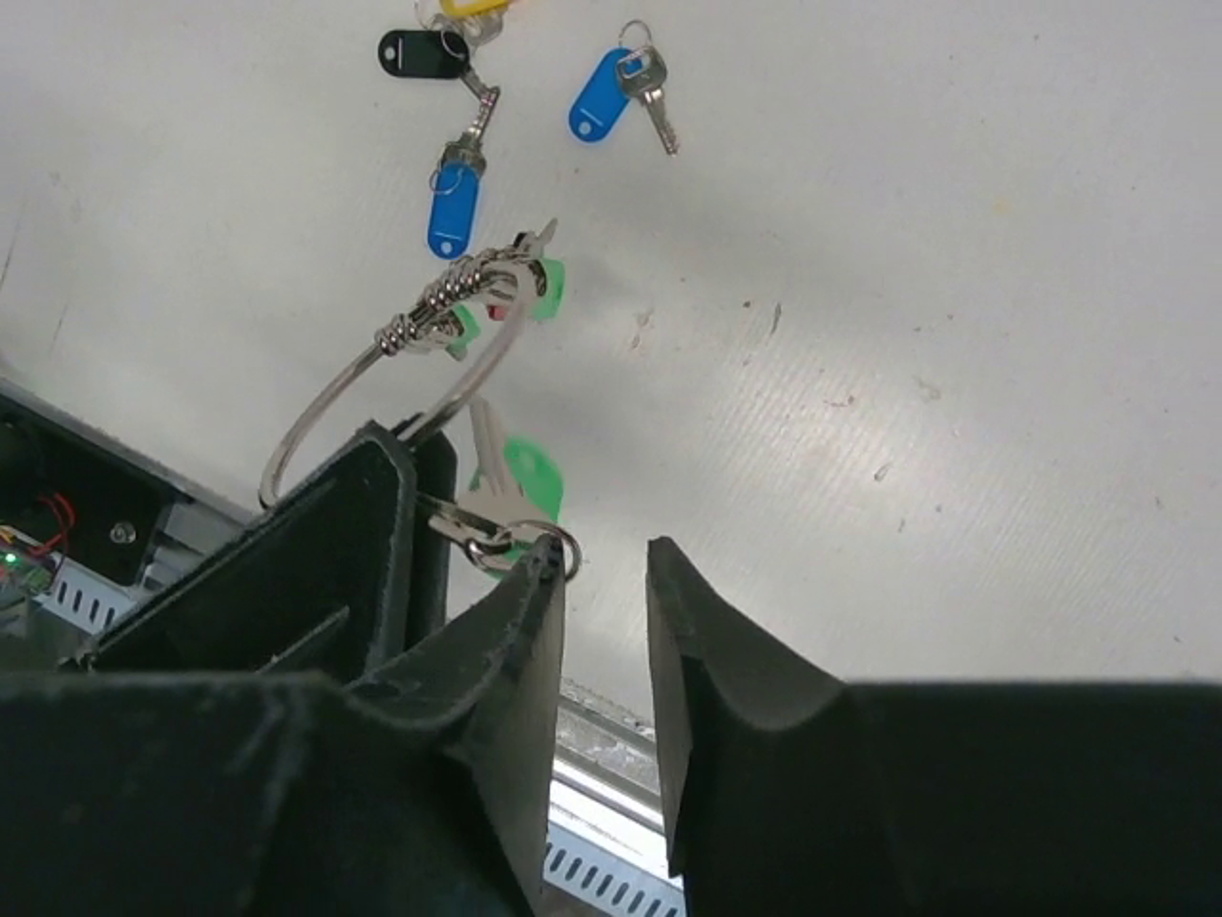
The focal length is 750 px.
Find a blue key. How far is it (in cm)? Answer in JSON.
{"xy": [600, 104], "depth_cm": 37.0}
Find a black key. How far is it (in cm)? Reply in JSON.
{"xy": [409, 52], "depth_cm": 37.5}
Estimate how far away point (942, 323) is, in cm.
37.4
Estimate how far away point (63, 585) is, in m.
0.46
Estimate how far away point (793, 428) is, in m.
0.39
